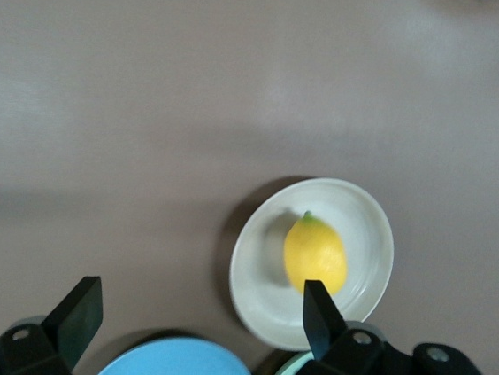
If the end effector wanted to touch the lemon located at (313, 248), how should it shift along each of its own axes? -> right 9.8cm, then down 3.4cm, then forward 17.2cm
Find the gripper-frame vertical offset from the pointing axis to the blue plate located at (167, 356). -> down 16.0cm
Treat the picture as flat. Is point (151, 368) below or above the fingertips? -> below
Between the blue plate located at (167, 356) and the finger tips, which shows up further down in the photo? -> the blue plate located at (167, 356)
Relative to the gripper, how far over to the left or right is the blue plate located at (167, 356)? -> left 5.2cm
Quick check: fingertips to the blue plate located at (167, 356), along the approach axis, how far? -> 18.9cm
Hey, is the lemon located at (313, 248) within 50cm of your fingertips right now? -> yes
